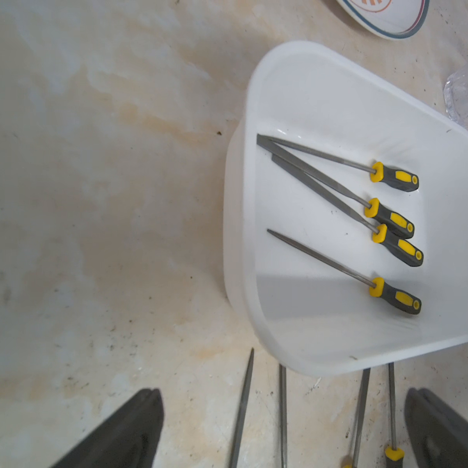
Q: how far left or right do the fingers have to go to be in line with the yellow-and-black handle seen at (401, 179)
A: 12.1 cm to the right
Q: Does the hand have to go higher or lower in its camera image to point at the yellow-and-black handle seen at (401, 179)?
A: up
Q: What is the forward (approach-axis) distance from the jaw tips to the yellow-and-black handle seen at (401, 179)?
A: 18.0 cm
